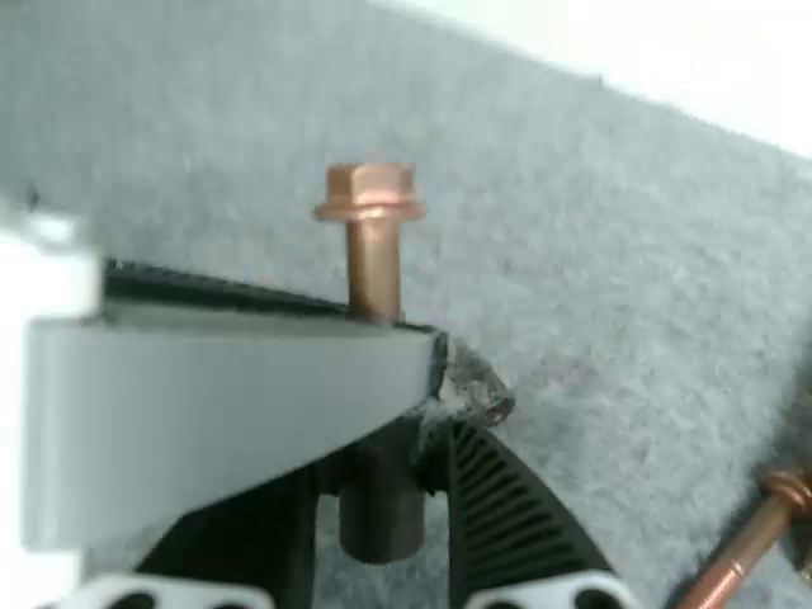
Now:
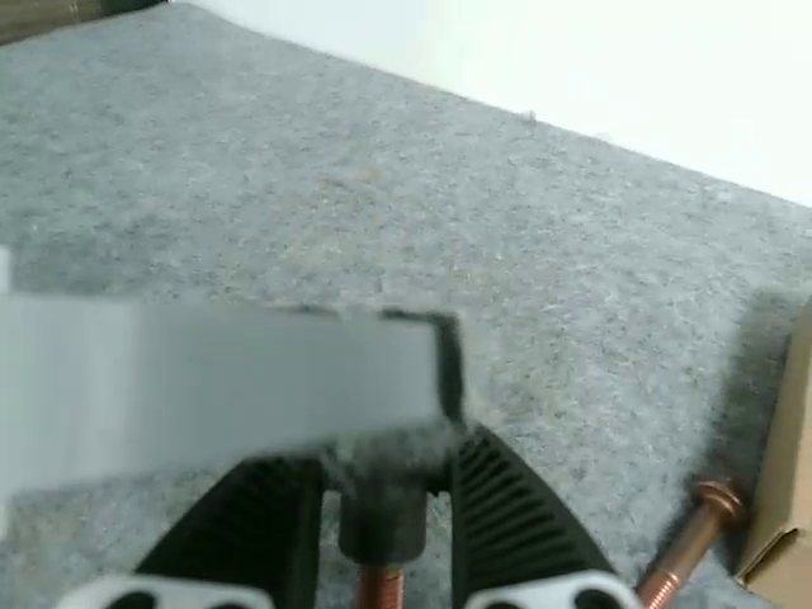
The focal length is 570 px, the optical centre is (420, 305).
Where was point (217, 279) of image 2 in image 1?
[273, 236]
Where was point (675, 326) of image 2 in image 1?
[747, 308]
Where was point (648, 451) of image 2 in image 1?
[714, 435]
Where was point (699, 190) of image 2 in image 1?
[778, 166]
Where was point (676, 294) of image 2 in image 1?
[749, 275]
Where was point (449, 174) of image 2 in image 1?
[511, 136]
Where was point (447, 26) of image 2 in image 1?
out of view
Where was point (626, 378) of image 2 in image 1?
[692, 358]
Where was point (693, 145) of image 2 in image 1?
[774, 116]
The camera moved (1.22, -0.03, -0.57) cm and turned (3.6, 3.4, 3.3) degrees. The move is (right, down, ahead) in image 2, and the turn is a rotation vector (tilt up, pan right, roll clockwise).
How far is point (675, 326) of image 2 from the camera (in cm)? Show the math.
Same point in image 1: (747, 308)
Lens distortion: small
Corrected for the turn = (747, 308) rotated by (-3.6, -3.4, -3.3) degrees = (705, 326)
Parallax in x = 705 - 675 = 30 px
Pixels from centre = 705 - 420 = 285 px
Depth = (focal length · move right - pixels from centre · move ahead) / parallax = (570 · 1.22 - 285 · (-0.57)) / 30 = (695.4 - (-162.45)) / 30 = 857.85 / 30 = 28.6 cm
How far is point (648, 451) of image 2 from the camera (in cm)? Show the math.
Same point in image 1: (714, 435)
Lens distortion: small
Corrected for the turn = (714, 435) rotated by (-3.6, -3.4, -3.3) degrees = (684, 453)
Parallax in x = 684 - 648 = 36 px
Pixels from centre = 684 - 420 = 264 px
Depth = (focal length · move right - pixels from centre · move ahead) / parallax = (570 · 1.22 - 264 · (-0.57)) / 36 = (695.4 - (-150.48)) / 36 = 845.88 / 36 = 23.5 cm
